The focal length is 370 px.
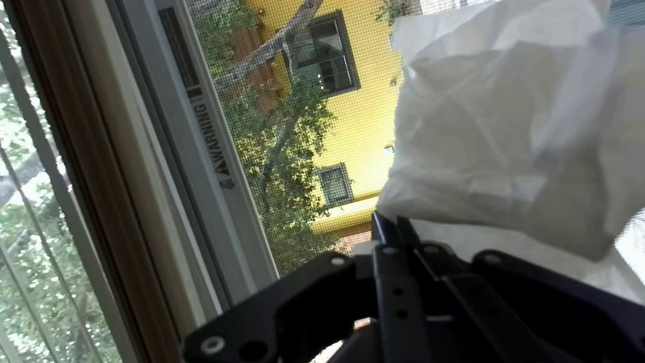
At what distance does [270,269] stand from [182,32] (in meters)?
0.15

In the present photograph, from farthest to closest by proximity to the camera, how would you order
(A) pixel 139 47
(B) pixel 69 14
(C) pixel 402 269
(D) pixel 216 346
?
(A) pixel 139 47
(B) pixel 69 14
(C) pixel 402 269
(D) pixel 216 346

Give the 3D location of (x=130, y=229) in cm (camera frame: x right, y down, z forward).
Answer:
(-8.4, 2.0, 16.1)

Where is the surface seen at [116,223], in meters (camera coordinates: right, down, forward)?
(-0.090, 0.017, 0.159)

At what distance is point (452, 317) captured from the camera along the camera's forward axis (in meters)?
0.09

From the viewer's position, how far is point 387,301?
9.1 cm

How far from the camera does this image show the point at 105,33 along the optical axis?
148mm

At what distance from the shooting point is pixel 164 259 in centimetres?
16.7

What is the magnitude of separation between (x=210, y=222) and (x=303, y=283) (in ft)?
0.39

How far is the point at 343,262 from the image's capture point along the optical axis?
0.12m

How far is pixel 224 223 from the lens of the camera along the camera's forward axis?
0.21 m

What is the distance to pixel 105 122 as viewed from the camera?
150 mm

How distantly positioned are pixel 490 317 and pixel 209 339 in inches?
2.49

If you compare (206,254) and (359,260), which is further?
(206,254)

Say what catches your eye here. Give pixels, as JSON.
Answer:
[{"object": "window", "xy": [312, 136]}]

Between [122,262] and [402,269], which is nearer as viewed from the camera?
[402,269]

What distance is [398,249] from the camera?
0.404 feet

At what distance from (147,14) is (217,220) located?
0.380 feet
